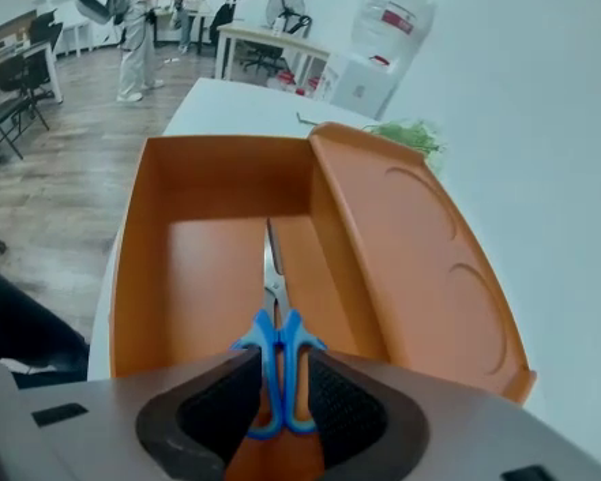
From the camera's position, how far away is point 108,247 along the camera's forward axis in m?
0.757

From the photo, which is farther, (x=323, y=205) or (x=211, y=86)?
(x=211, y=86)

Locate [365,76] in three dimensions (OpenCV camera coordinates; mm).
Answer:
(324, -782, 832)

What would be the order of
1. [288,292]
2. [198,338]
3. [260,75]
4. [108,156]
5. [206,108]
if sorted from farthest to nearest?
[260,75], [108,156], [206,108], [288,292], [198,338]

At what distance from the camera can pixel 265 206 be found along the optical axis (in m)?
0.190

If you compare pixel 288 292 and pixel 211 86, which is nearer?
pixel 288 292

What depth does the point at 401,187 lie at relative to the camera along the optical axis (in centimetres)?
17.5

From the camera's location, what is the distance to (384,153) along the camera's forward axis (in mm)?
196

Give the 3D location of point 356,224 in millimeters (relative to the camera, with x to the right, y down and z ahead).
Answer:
(36, -10, 130)

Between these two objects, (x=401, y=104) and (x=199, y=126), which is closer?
(x=199, y=126)

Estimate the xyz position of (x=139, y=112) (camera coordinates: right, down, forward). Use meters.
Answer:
(-1.360, -1.128, 1.321)

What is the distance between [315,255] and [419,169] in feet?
0.497

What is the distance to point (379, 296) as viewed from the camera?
0.108m

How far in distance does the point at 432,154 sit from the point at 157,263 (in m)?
0.404

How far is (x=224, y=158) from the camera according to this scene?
15.9 cm

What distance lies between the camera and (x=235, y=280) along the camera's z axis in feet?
0.479

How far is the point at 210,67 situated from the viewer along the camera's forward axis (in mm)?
2230

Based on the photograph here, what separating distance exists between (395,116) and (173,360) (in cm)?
116.2

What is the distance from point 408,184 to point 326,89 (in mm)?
1091

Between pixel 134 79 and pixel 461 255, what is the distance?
2.609m

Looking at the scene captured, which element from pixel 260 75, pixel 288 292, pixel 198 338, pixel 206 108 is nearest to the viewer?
pixel 198 338

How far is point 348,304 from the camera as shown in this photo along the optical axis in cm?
15.1

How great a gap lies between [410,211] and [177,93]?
246.2 centimetres
